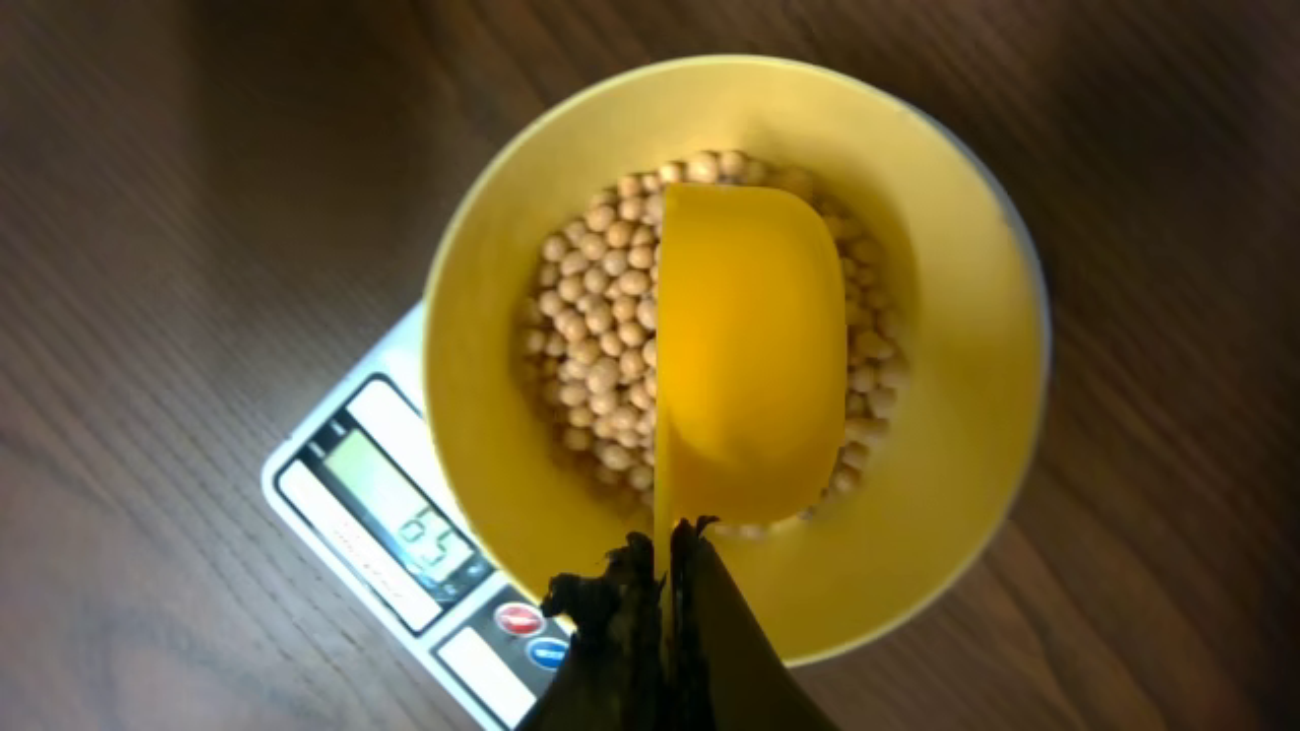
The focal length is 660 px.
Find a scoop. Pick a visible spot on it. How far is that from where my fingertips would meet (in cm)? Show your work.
Where the fingertips would meet: at (642, 604), depth ≈ 9.5 cm
Scoop: at (752, 285), depth ≈ 10.1 cm
Ahead = object depth − fingertip depth = 10.1 − 9.5 = 0.6 cm
Right of the fingertips ≈ 1.7 cm
Down from the fingertips ≈ -4.7 cm
Total distance = √(ahead² + right² + down²) = √(0.6² + 1.7² + (-4.7)²) = 5.0 cm
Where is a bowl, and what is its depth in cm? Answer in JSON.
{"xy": [841, 575], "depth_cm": 14.6}
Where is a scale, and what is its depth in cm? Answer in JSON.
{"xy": [354, 486], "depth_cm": 20.0}
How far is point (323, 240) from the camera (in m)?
0.210
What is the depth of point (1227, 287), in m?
0.200
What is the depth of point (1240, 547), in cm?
20.8
